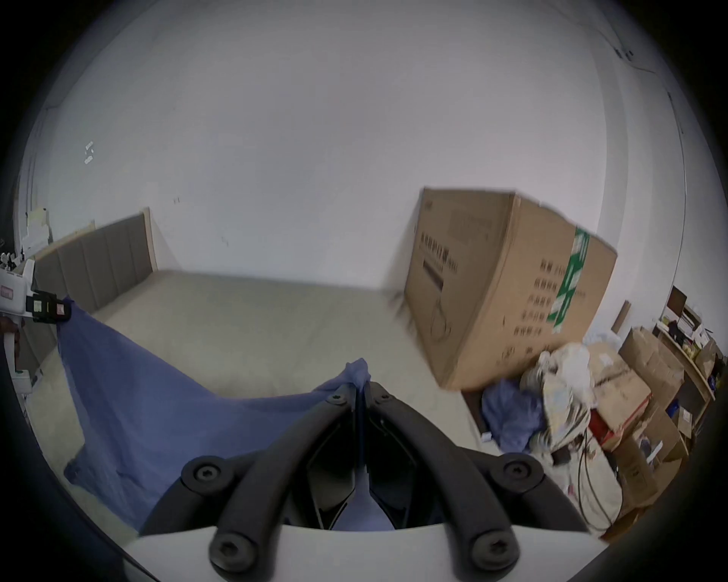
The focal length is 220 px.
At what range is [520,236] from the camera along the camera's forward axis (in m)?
0.35

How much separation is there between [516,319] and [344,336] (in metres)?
0.52

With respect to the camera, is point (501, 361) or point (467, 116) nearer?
point (501, 361)

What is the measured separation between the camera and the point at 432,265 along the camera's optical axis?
659mm

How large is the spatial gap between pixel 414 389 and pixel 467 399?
6.11 inches

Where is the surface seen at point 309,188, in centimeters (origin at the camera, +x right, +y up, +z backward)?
(-23.6, 44.5, -84.7)

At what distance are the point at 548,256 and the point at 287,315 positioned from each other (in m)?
0.82

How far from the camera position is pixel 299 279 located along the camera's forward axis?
102.5 centimetres

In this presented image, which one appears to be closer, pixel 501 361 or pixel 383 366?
pixel 501 361

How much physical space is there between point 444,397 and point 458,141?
103.0cm

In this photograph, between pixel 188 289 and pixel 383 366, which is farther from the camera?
pixel 188 289

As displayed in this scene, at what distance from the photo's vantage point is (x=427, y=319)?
66.3 centimetres

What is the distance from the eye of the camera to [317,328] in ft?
2.36

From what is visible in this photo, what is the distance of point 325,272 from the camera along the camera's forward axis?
3.343 feet

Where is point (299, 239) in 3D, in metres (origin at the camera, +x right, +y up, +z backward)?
(-0.297, 0.239, -0.942)

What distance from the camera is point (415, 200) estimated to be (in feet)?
2.94

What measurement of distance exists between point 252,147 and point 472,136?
3.298 feet

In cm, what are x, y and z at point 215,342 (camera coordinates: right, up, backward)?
(-46.1, -15.9, -55.8)

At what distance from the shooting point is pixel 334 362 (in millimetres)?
589

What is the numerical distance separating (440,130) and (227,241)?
1131 millimetres

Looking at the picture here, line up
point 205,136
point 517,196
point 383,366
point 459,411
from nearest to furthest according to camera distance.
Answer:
point 517,196 < point 459,411 < point 383,366 < point 205,136

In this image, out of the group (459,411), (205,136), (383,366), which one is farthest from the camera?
(205,136)

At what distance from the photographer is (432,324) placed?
0.61 meters
